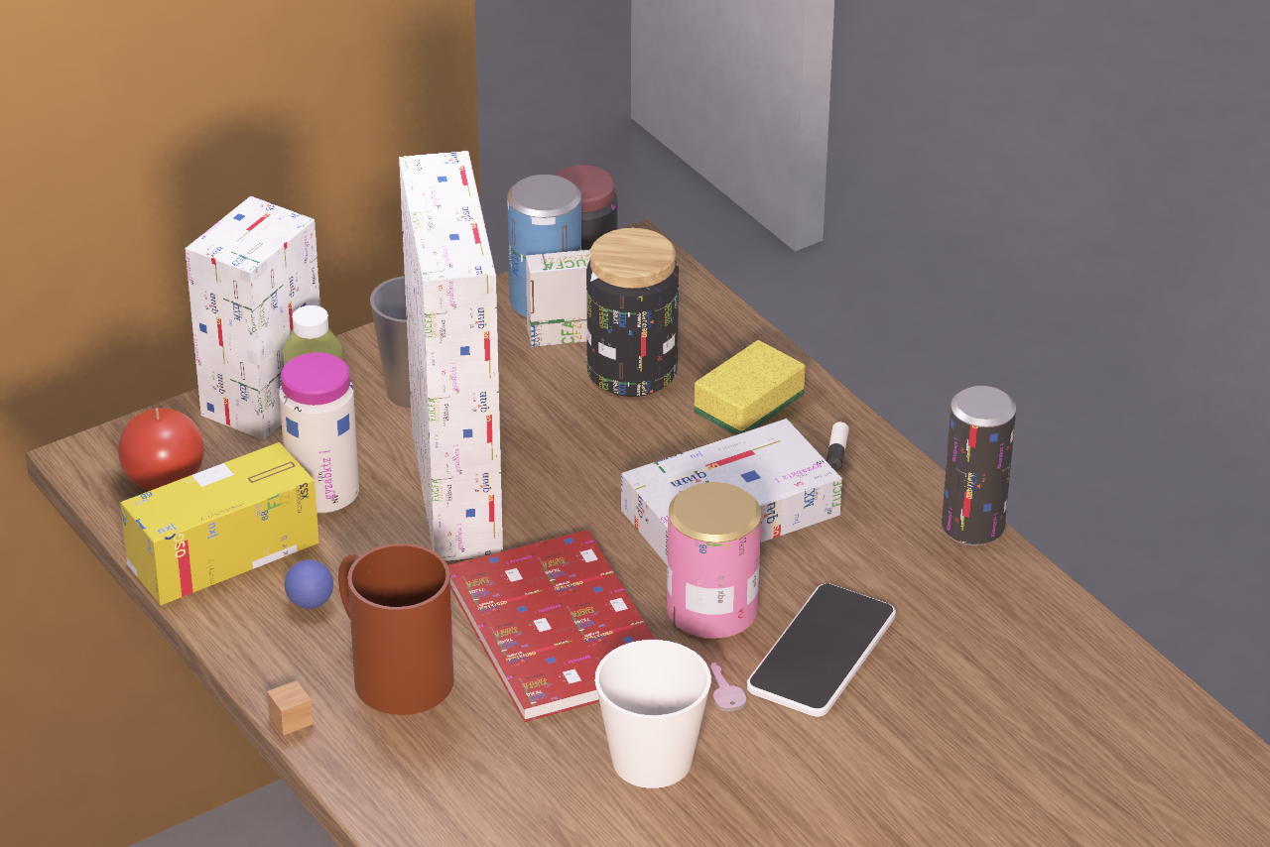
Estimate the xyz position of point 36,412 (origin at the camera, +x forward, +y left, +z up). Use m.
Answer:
(3.284, 0.591, 0.011)

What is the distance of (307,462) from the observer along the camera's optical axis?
276.7cm

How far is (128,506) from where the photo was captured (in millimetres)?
2706

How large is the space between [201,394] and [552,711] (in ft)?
1.605

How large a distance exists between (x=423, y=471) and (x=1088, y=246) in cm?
200.7

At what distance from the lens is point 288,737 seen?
259.1cm

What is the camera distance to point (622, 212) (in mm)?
4669

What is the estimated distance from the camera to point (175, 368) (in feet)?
11.015

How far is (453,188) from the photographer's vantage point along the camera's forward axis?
2.680 meters

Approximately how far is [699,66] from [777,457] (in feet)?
6.254

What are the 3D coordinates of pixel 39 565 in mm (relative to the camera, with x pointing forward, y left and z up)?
(3393, 608, -145)

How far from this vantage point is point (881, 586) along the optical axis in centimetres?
273.6

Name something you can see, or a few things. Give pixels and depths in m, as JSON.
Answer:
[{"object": "battery", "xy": [837, 445], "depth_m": 2.860}, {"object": "cube", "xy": [290, 707], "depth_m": 2.580}]

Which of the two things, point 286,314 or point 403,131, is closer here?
point 286,314

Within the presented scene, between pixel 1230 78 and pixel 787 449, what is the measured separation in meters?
2.336

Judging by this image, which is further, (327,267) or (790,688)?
(327,267)

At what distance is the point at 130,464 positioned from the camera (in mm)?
2795

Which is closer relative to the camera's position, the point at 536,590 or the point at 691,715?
the point at 691,715
